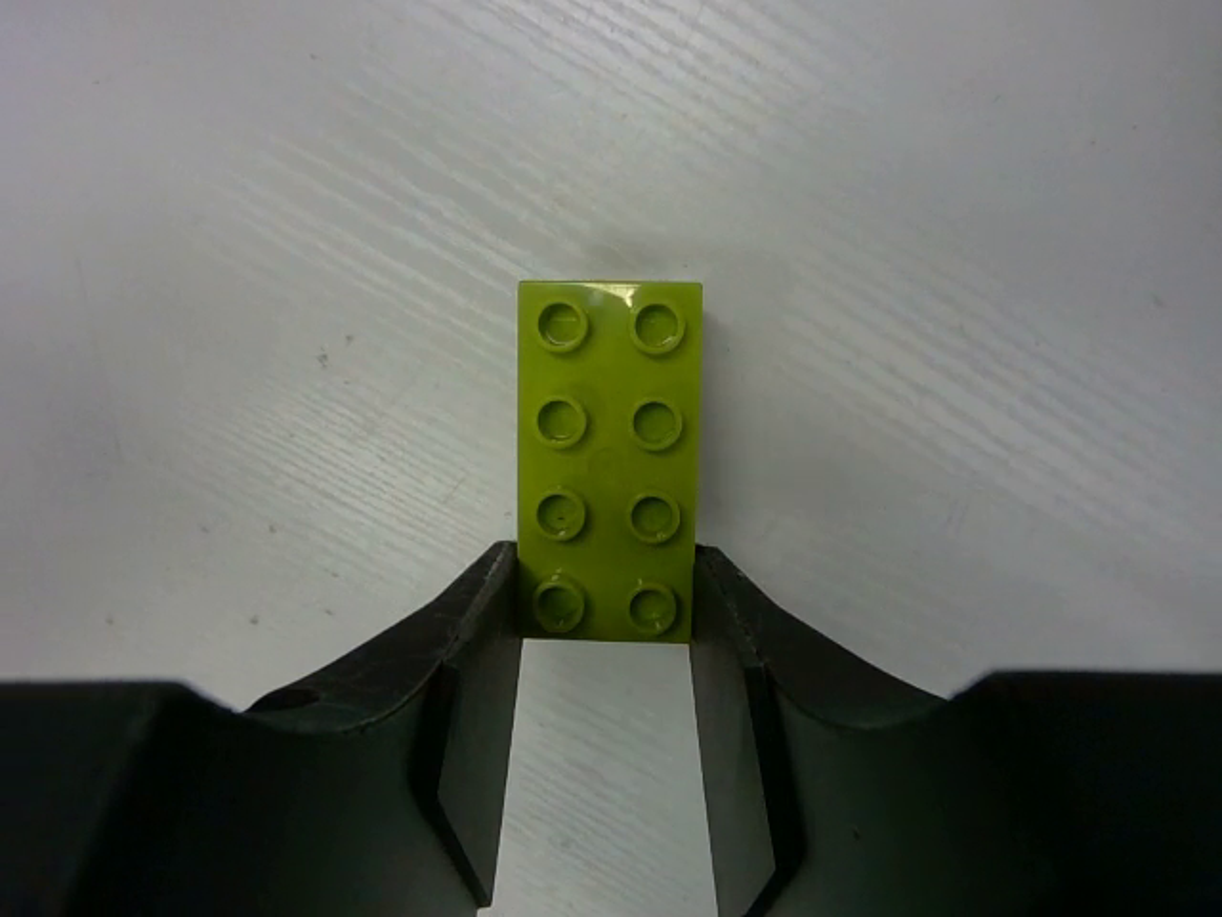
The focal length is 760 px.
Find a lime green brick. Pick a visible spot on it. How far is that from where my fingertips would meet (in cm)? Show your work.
Where the fingertips would meet: at (604, 560), depth ≈ 14.9 cm
Lime green brick: at (608, 352), depth ≈ 12.6 cm
Ahead = object depth - fingertip depth = 12.6 - 14.9 = -2.3 cm
Right of the fingertips ≈ 0.1 cm
Down from the fingertips ≈ -3.8 cm
Total distance = sqrt(ahead^2 + right^2 + down^2) = sqrt((-2.3)^2 + 0.1^2 + (-3.8)^2) = 4.4 cm
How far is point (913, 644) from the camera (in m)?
0.16
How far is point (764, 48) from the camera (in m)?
0.14
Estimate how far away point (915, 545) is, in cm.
15.7
